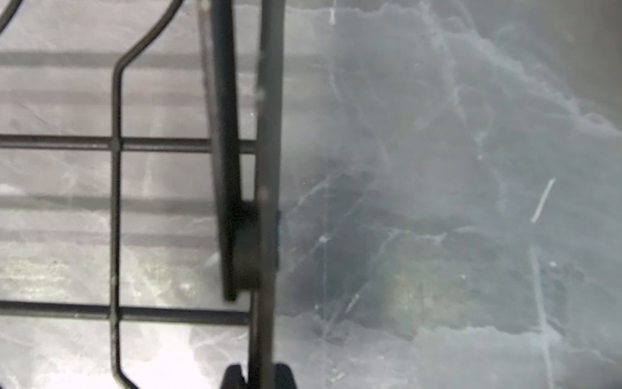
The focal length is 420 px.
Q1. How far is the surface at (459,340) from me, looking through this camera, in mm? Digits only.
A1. 125

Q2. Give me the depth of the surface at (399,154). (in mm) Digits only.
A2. 116

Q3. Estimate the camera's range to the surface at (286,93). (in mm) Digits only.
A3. 111

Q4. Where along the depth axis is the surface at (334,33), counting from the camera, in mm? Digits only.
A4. 110

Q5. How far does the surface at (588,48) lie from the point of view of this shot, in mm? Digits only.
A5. 114

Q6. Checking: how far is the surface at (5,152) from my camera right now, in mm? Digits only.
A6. 110

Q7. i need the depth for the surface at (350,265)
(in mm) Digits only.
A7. 120

